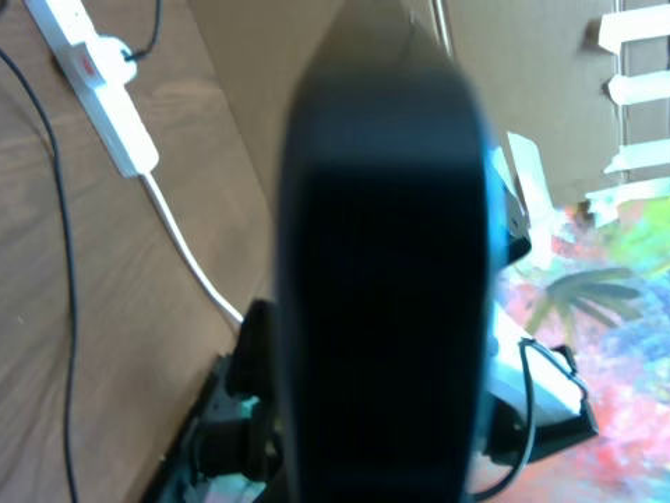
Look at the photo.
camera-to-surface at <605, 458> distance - 1.271 meters
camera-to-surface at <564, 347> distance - 0.459 meters
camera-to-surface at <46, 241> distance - 0.453 meters
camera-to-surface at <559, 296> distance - 1.049 meters
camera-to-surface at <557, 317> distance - 1.076 meters
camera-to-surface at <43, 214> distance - 0.456 meters
